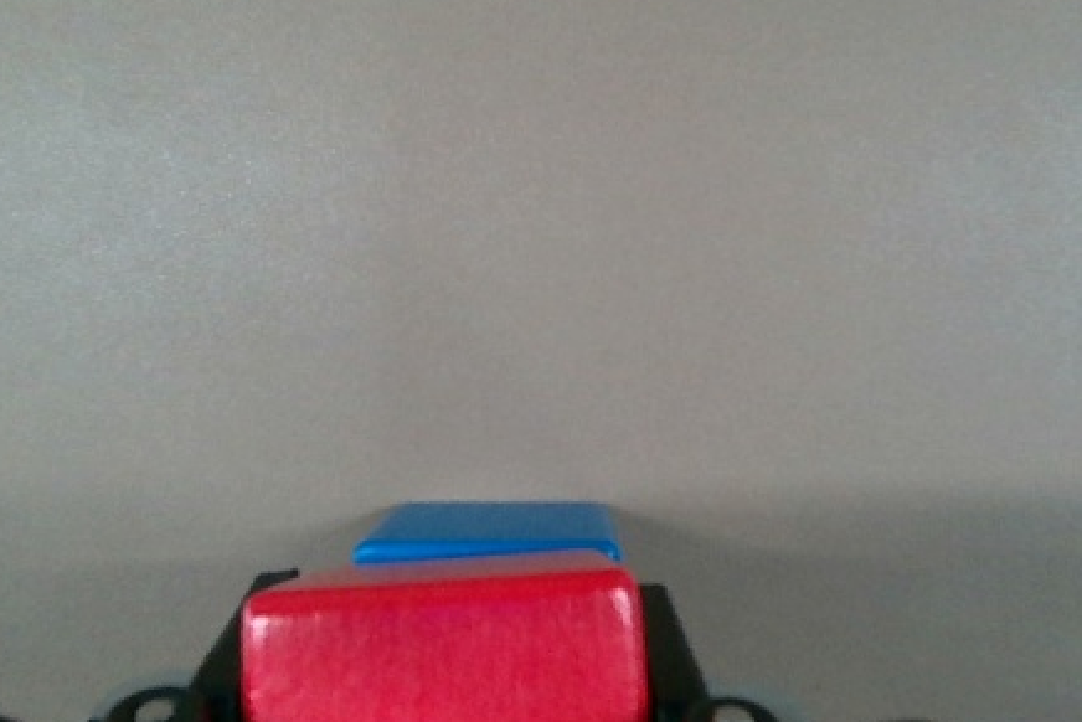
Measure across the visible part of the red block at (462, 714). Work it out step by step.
Physical size ≈ 5.0 cm
Opposite edges: (246, 714), (646, 714)
Size in the image = 646 − 246 = 400 px
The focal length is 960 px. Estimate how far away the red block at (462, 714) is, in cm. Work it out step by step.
Distance = focal length × physical size ÷ size in the image = 960 × 5.0 ÷ 400 = 12.0 cm
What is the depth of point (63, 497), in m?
0.22
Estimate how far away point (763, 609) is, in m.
0.22
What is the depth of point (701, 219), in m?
0.22
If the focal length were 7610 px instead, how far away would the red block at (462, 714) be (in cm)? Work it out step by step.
Distance = focal length × physical size ÷ size in the image = 7610 × 5.0 ÷ 400 = 95.1 cm
